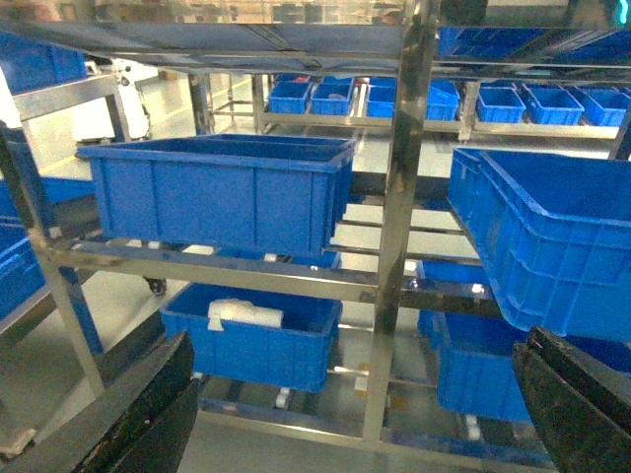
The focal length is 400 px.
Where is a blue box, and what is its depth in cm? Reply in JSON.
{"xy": [263, 196], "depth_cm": 68.3}
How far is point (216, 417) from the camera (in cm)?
90.6
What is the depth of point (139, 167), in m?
0.70
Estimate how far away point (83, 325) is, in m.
0.85
